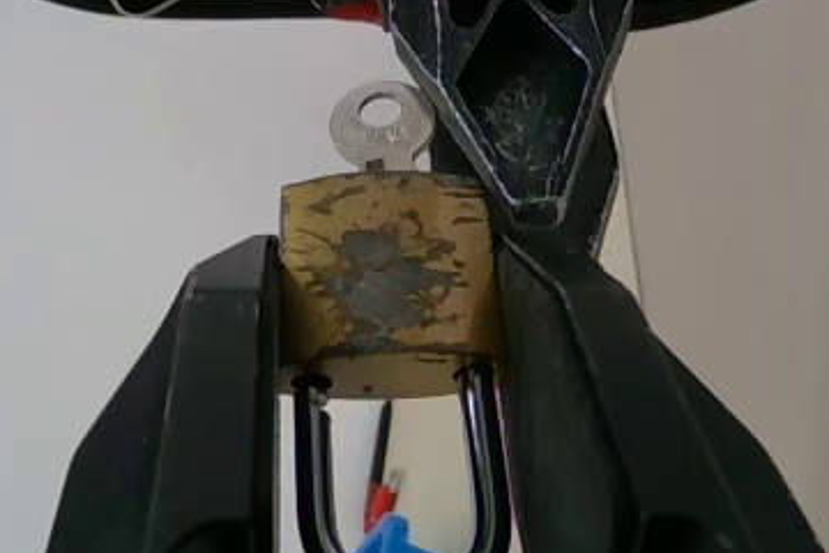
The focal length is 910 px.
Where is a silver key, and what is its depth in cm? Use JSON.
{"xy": [378, 125], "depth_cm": 10.7}
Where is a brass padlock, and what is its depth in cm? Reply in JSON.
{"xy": [383, 273], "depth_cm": 9.5}
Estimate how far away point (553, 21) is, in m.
0.104
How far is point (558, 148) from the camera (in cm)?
10.1
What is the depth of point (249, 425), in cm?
6.7
